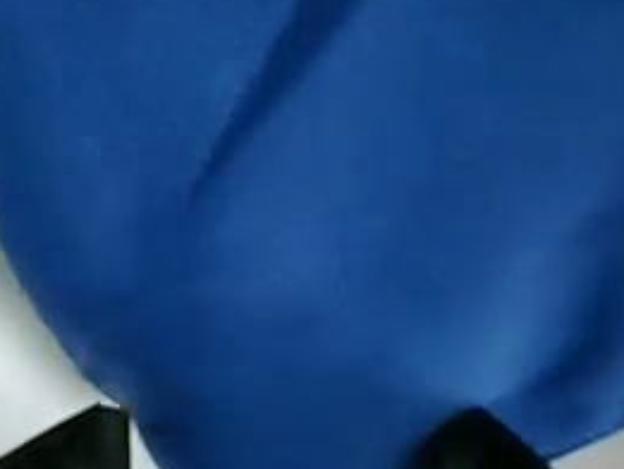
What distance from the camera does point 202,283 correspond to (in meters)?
0.137

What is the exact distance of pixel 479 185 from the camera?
0.137m

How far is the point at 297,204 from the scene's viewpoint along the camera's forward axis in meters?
0.134

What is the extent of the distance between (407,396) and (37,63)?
62 mm

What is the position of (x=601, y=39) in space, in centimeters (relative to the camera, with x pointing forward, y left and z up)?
(13.4, -3.4, 2.3)

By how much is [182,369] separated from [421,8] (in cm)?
5.4

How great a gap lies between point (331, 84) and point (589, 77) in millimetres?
31

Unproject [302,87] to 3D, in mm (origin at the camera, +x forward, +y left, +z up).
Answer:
(130, 1, 17)

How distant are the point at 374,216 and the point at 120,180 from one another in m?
0.032

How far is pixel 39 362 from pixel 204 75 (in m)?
0.048

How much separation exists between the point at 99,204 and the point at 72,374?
3.0 cm

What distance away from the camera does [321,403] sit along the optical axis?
0.141 metres

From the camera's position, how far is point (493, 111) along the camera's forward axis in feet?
0.442

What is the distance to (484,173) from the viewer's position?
0.137 m

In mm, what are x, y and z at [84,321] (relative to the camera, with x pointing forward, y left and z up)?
(138, 29, -11)

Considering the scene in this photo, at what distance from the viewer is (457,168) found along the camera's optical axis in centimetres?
13.6

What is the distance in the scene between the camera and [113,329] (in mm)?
138

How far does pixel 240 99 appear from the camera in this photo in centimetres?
13.0
